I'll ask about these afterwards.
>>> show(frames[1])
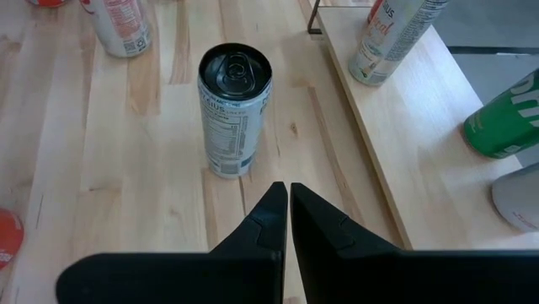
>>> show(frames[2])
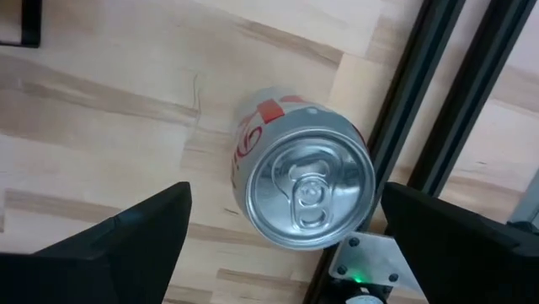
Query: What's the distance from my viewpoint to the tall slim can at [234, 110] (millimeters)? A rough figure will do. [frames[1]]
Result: 203 millimeters
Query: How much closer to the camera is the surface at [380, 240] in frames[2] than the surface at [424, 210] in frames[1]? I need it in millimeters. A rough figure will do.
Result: 52 millimeters
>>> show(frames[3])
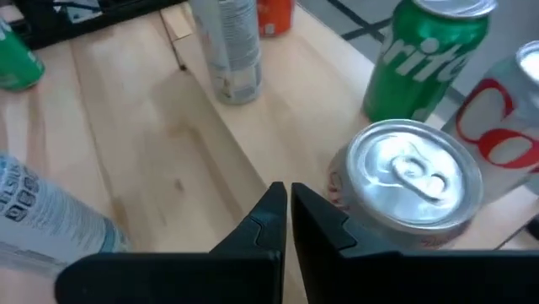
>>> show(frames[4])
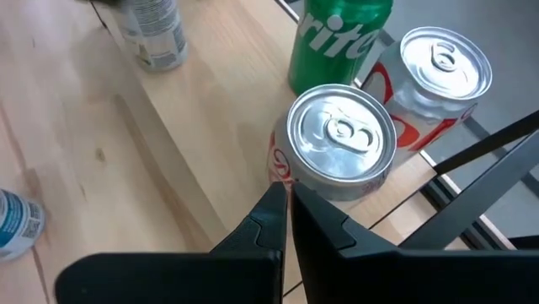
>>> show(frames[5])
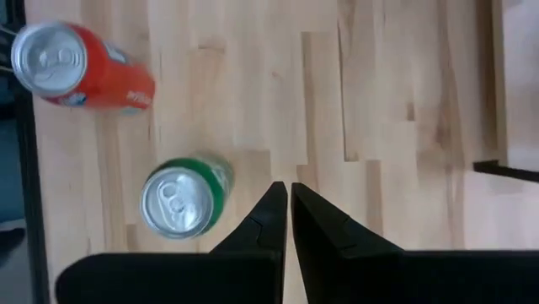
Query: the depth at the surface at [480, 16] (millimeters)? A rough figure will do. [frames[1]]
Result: 2067 millimeters
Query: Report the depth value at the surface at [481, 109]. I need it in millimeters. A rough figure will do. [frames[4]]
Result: 1399 millimeters
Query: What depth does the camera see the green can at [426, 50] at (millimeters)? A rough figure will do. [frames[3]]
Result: 194 millimeters
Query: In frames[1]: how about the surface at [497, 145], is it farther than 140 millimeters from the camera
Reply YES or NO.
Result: YES
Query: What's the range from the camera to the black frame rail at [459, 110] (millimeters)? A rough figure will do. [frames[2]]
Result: 226 millimeters
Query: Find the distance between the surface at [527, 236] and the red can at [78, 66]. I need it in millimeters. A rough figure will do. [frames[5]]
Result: 507 millimeters
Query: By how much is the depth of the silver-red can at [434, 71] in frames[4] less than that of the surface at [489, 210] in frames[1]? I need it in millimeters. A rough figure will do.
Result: 155 millimeters
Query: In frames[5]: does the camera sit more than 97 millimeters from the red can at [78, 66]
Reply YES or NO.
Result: YES
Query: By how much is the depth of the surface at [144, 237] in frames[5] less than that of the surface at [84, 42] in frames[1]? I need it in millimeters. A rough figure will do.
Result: 59 millimeters
